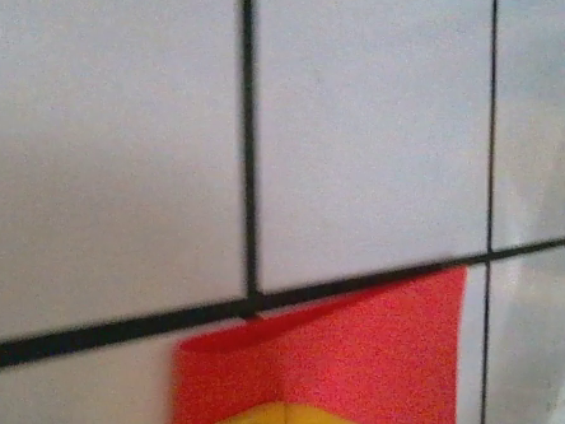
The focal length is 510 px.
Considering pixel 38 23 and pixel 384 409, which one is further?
pixel 384 409

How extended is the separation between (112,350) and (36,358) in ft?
0.036

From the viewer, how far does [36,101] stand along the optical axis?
0.214ft

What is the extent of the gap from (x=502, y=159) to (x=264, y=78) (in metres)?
0.105

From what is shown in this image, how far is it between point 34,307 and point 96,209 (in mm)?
16

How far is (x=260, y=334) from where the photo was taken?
3.62 inches

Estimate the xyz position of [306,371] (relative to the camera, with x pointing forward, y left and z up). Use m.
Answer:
(0.101, -0.005, -0.032)

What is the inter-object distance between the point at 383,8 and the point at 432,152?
0.127 feet

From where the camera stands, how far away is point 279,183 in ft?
0.315

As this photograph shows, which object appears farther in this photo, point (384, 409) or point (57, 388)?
point (384, 409)

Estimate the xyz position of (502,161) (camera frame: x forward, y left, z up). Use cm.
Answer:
(16.6, -7.1, 1.6)

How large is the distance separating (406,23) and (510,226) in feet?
0.277

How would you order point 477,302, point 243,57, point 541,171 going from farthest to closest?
point 541,171
point 477,302
point 243,57

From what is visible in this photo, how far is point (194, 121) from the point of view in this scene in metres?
0.082

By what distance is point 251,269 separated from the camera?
0.091 m

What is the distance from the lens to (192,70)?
0.082 meters

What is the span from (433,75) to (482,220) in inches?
1.97

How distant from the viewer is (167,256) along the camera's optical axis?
3.11 inches

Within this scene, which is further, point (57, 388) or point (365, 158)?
point (365, 158)

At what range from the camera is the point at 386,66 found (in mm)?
119

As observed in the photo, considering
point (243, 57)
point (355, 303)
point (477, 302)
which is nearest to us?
point (243, 57)

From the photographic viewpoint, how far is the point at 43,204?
66 mm

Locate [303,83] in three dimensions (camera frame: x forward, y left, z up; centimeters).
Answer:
(10.0, -0.4, 2.5)
